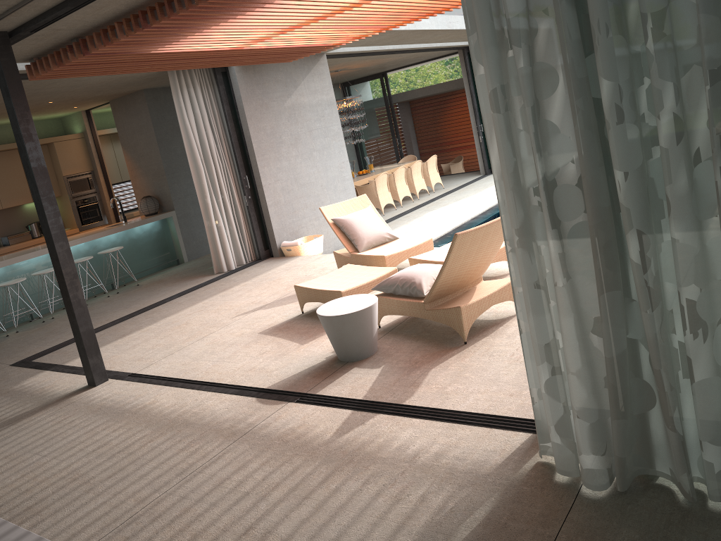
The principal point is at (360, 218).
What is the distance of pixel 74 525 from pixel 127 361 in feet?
8.97

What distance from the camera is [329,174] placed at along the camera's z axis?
10.4 m

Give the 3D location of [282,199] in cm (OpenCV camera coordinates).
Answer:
(-119, -28, 949)

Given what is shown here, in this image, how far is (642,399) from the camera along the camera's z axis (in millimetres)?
2519

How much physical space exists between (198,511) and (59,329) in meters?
5.42

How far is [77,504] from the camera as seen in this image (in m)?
3.37

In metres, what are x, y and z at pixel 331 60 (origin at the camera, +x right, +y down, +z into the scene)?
(-0.55, -3.06, 12.11)

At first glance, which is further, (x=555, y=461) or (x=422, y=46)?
(x=422, y=46)

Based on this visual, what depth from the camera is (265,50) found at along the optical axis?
24.6 feet

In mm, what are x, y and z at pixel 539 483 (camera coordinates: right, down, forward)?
(777, 1150, 2699)

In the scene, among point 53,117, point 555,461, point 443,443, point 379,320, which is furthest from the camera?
point 53,117

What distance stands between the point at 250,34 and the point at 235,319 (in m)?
2.90

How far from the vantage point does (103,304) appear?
8557mm

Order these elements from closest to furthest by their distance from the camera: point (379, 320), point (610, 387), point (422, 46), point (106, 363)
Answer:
point (610, 387) → point (379, 320) → point (106, 363) → point (422, 46)

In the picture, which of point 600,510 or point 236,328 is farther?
point 236,328

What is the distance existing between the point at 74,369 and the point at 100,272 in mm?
3946

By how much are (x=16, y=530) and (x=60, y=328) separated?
17.6 ft

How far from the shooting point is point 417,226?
36.2 ft

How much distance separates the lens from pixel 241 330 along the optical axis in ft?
19.7

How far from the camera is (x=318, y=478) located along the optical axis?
311 centimetres

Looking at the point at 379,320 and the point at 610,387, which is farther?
the point at 379,320

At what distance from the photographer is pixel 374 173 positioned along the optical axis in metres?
14.4

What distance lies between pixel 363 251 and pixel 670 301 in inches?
188
